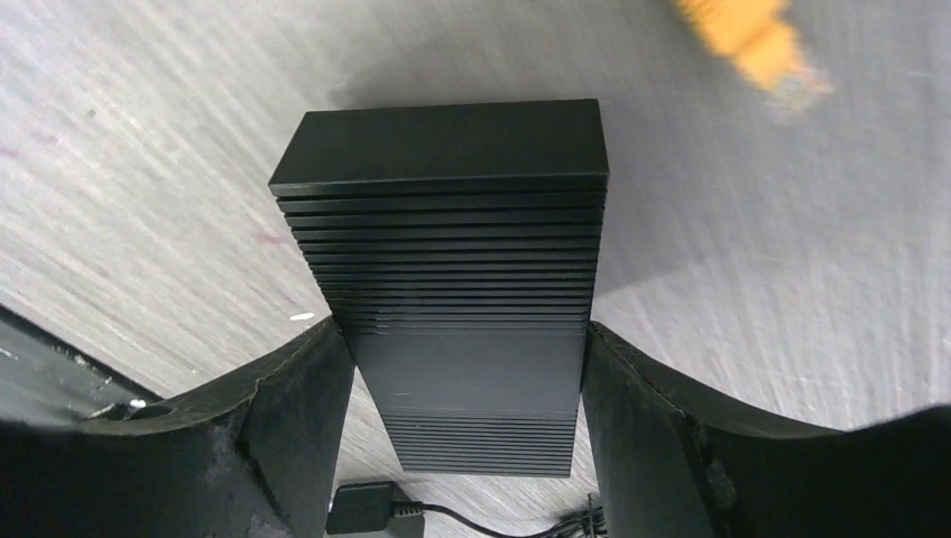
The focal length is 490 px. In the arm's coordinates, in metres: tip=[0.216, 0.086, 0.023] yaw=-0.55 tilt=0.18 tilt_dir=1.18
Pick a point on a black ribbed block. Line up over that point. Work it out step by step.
Black ribbed block: pixel (443, 167)
Going straight down, the gripper lands at: (468, 325)
Offset right in the picture ≈ -0.004 m
Offset up in the picture ≈ 0.062 m
Picture right, in the arm's axes = (cos(yaw), sin(yaw)) = (cos(-0.55), sin(-0.55)) = (0.853, -0.523)
Picture up, in the arm's axes = (-sin(yaw), cos(yaw)) = (0.523, 0.853)
Move = offset right × picture right + offset up × picture up = -0.004 × (0.853, -0.523) + 0.062 × (0.523, 0.853) = (0.029, 0.055) m
Goal = tip + move = (0.216, 0.086) + (0.029, 0.055) = (0.245, 0.141) m
Distance to move = √(0.029² + 0.055²) = 0.062 m
Lined up before the move (within 0.02 m)? 0.062 ≥ 0.02, so no
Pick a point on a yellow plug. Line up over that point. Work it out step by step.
Yellow plug: pixel (764, 39)
Going straight down, the gripper lands at: (468, 325)
Offset right in the picture ≈ 0.061 m
Offset up in the picture ≈ 0.082 m
Picture right, in the arm's axes = (cos(yaw), sin(yaw)) = (cos(-0.55), sin(-0.55)) = (0.853, -0.523)
Picture up, in the arm's axes = (-sin(yaw), cos(yaw)) = (0.523, 0.853)
Move = offset right × picture right + offset up × picture up = 0.061 × (0.853, -0.523) + 0.082 × (0.523, 0.853) = (0.095, 0.038) m
Goal = tip + move = (0.216, 0.086) + (0.095, 0.038) = (0.311, 0.124) m
Distance to move = √(0.095² + 0.038²) = 0.102 m
Lined up before the move (within 0.02 m)? 0.102 ≥ 0.02, so no
